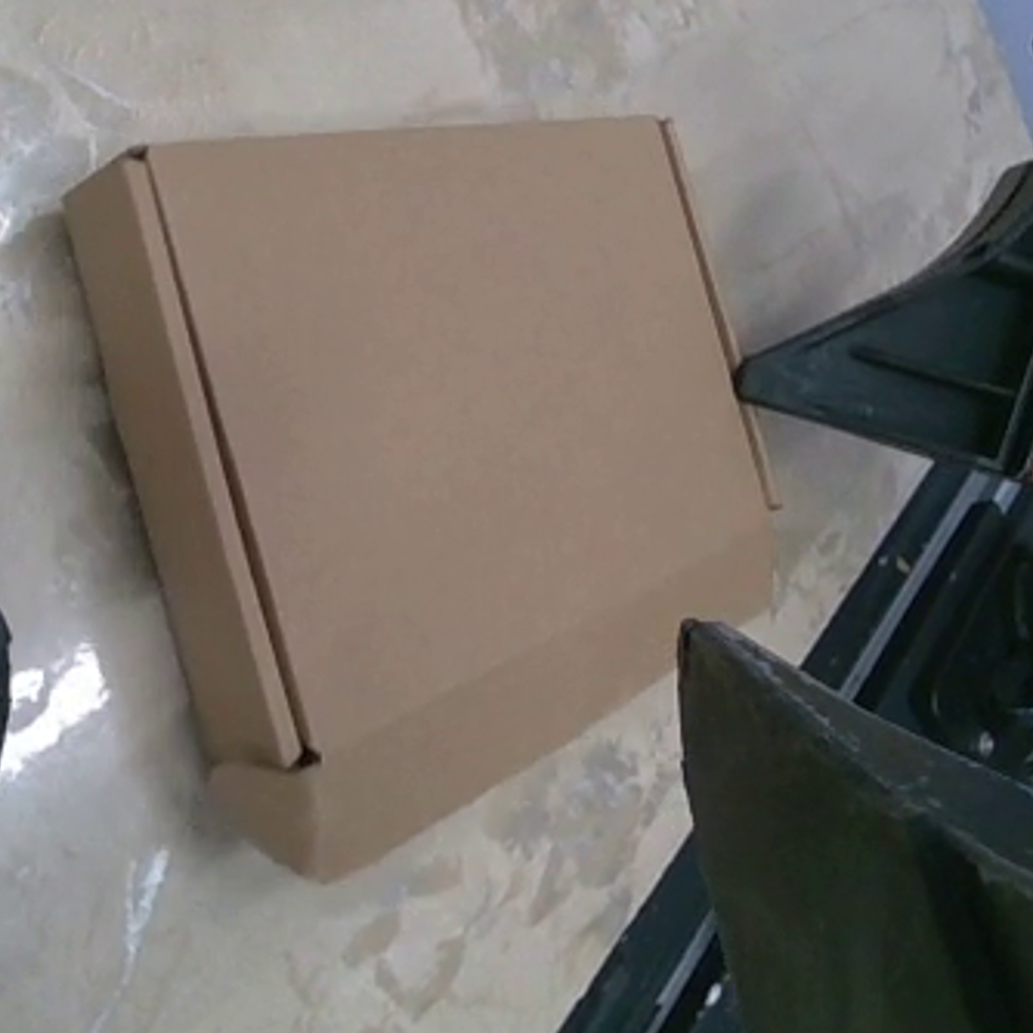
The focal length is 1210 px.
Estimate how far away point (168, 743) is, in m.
0.272
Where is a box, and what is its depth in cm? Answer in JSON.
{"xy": [450, 468], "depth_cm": 29.2}
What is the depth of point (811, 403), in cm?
37.2
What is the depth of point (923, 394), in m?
0.368
